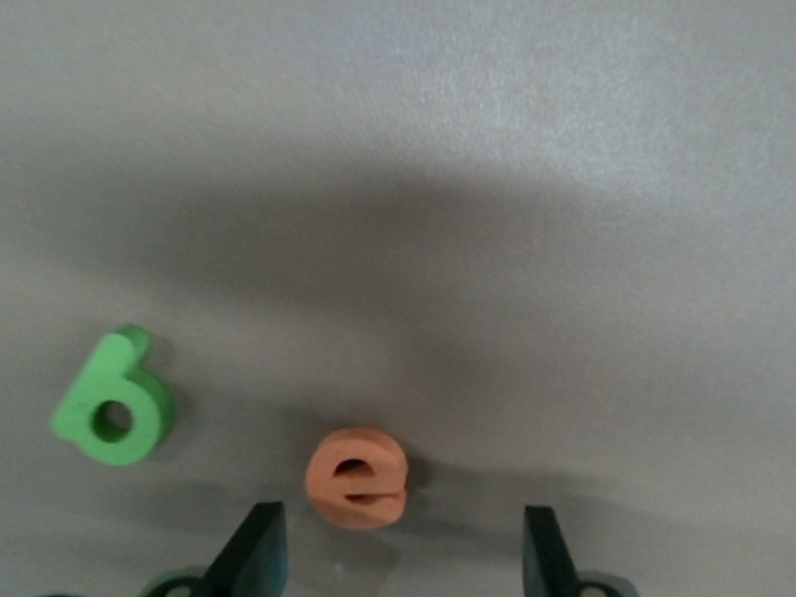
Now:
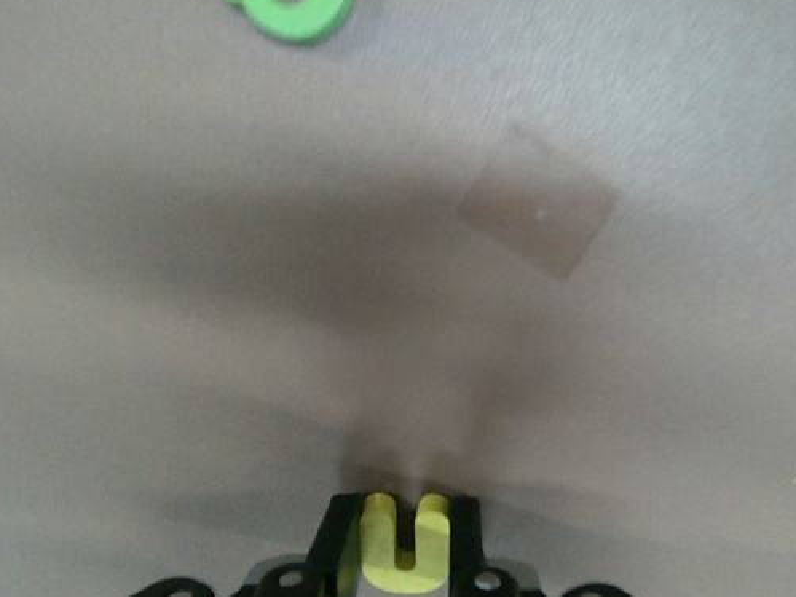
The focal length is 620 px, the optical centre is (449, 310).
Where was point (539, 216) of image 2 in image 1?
[337, 570]
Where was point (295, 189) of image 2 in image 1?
[136, 556]
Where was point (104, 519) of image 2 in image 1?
out of view
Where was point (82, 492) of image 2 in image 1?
out of view
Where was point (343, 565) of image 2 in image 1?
on the gripper
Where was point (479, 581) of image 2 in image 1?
on the gripper
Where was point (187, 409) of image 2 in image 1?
out of view
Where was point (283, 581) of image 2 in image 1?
on the gripper
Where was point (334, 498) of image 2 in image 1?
on the gripper
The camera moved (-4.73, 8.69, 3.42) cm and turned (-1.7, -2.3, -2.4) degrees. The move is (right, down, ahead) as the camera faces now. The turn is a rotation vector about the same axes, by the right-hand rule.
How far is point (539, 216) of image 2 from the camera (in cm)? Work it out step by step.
Match in image 1: (337, 570)
Lens distortion: small
Without the rotation = (337, 570) rotated by (1.7, 2.3, 2.4) degrees = (353, 543)
Disparity in y = 543 - 216 = 327 px
Pixels from centre = 543 - 310 = 233 px
Depth = (focal length × move down - pixels from centre × move ahead) / disparity = (620 × 8.69 - 233 × 3.42) / 327 = (5387.8 - 796.86) / 327 = 4590.94 / 327 = 14.0 cm
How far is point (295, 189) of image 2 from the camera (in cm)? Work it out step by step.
Match in image 1: (136, 556)
Lens distortion: small
Without the rotation = (136, 556) rotated by (1.7, 2.3, 2.4) degrees = (161, 518)
Disparity in y = 518 - 189 = 329 px
Pixels from centre = 518 - 310 = 208 px
Depth = (focal length × move down - pixels from centre × move ahead) / disparity = (620 × 8.69 - 208 × 3.42) / 329 = (5387.8 - 711.36) / 329 = 4676.44 / 329 = 14.2 cm
